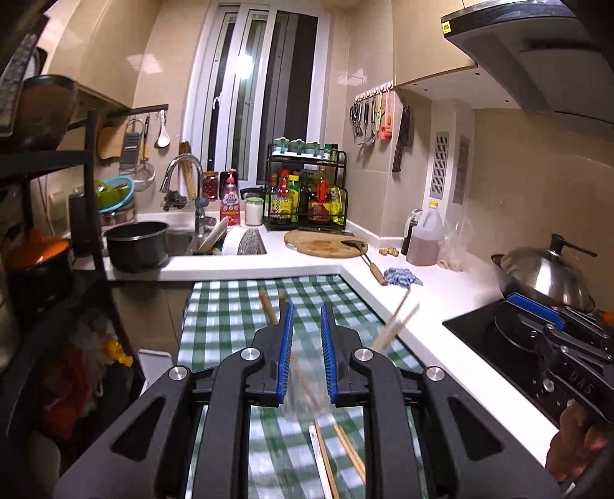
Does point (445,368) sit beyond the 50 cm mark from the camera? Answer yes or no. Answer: no
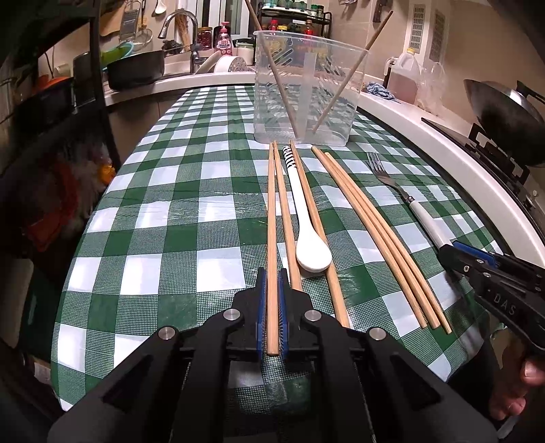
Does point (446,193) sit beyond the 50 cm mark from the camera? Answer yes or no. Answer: no
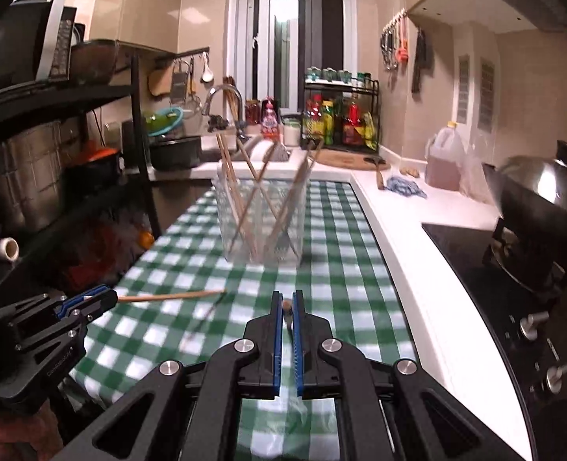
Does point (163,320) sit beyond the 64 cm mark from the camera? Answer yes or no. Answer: no
